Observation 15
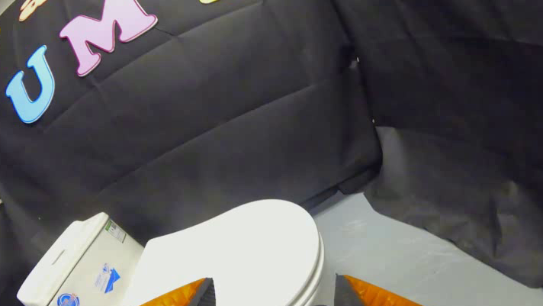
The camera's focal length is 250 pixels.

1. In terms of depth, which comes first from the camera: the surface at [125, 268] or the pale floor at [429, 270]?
When the surface at [125, 268] and the pale floor at [429, 270] are compared by distance to the camera, the closer is the surface at [125, 268].
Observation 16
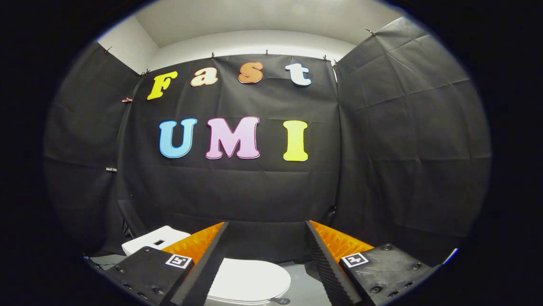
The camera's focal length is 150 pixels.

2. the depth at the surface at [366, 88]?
The distance from the camera to the surface at [366, 88] is 799 mm.
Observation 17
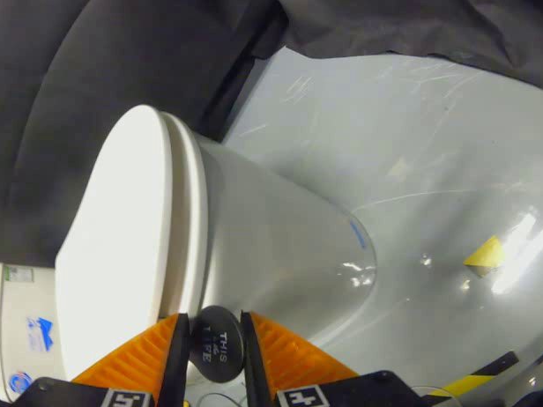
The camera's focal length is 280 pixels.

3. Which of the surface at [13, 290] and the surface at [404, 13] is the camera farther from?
Of the surface at [13, 290] and the surface at [404, 13], the one with the larger depth is the surface at [404, 13].
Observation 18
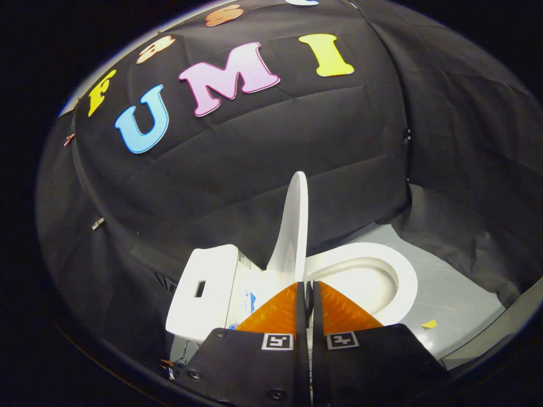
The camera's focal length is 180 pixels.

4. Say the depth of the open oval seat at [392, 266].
The z-distance from the camera to the open oval seat at [392, 266] is 428 mm.
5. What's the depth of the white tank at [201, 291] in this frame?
The white tank at [201, 291] is at a depth of 443 mm.
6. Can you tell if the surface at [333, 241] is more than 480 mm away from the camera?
yes
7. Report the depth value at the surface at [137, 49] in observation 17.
In camera coordinates, the surface at [137, 49] in observation 17 has a depth of 596 mm.
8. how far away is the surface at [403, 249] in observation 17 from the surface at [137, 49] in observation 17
From the surface at [137, 49] in observation 17 to the surface at [403, 249] in observation 17 it is 824 mm.
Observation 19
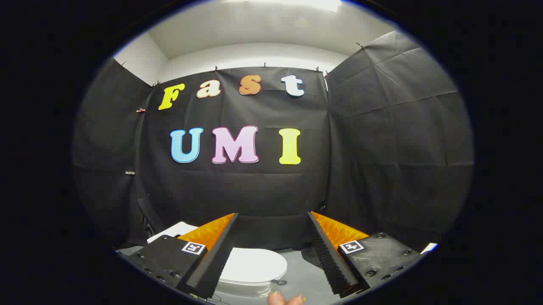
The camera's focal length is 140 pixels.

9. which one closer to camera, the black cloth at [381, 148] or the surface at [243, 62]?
Between the black cloth at [381, 148] and the surface at [243, 62], the one more in the foreground is the black cloth at [381, 148].
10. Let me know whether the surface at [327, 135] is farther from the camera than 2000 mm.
no
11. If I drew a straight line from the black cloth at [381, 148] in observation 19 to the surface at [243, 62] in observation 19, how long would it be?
The straight-line distance between the black cloth at [381, 148] in observation 19 and the surface at [243, 62] in observation 19 is 1504 mm.
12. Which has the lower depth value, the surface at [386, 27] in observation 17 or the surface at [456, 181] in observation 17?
Of the surface at [386, 27] in observation 17 and the surface at [456, 181] in observation 17, the shallower in depth is the surface at [456, 181] in observation 17.
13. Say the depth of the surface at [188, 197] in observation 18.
Relative to the camera, the surface at [188, 197] in observation 18 sits at a depth of 852 mm.
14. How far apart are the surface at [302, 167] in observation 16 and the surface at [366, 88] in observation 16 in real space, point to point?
The distance separating the surface at [302, 167] in observation 16 and the surface at [366, 88] in observation 16 is roughly 797 mm.
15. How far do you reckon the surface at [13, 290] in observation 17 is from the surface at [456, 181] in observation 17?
The vector from the surface at [13, 290] in observation 17 to the surface at [456, 181] in observation 17 has a length of 854 mm.
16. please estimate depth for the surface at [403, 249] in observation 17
The camera depth at the surface at [403, 249] in observation 17 is 449 mm.
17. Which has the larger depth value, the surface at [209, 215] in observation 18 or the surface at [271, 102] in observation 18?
Of the surface at [209, 215] in observation 18 and the surface at [271, 102] in observation 18, the camera is farther from the surface at [209, 215] in observation 18.
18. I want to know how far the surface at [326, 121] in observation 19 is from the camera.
Measured from the camera, the surface at [326, 121] in observation 19 is 1116 mm away.
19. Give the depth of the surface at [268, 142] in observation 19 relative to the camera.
The distance from the camera to the surface at [268, 142] in observation 19 is 1049 mm.
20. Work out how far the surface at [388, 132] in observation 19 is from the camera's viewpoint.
The surface at [388, 132] in observation 19 has a depth from the camera of 579 mm.
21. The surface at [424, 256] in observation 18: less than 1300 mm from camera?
yes
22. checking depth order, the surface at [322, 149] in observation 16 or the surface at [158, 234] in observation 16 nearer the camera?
Depth-wise, of the surface at [322, 149] in observation 16 and the surface at [158, 234] in observation 16, the nearer is the surface at [158, 234] in observation 16.
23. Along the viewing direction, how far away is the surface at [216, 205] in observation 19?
From where the picture was taken, the surface at [216, 205] in observation 19 is about 971 mm away.
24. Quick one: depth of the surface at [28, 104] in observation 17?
From the lens, the surface at [28, 104] in observation 17 is about 489 mm away.
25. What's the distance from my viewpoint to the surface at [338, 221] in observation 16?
The surface at [338, 221] in observation 16 has a depth from the camera of 965 mm.
